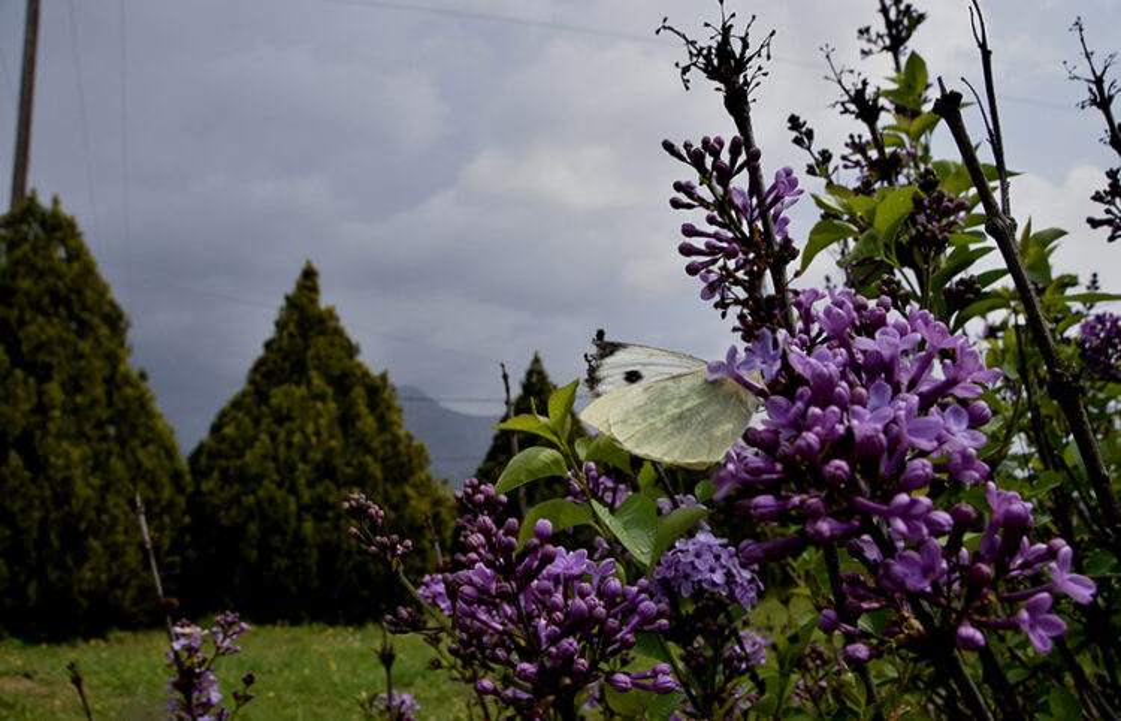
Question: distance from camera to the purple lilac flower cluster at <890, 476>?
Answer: 18.6 cm

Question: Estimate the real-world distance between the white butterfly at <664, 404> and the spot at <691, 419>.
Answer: 0.7 cm

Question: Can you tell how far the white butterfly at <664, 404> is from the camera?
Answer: 20.1 cm

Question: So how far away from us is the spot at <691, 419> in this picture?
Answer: 20.0 cm

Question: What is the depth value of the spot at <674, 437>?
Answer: 19.8 cm

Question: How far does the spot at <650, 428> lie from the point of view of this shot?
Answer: 19.9 cm

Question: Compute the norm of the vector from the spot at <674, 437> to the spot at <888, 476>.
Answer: 4.4 cm

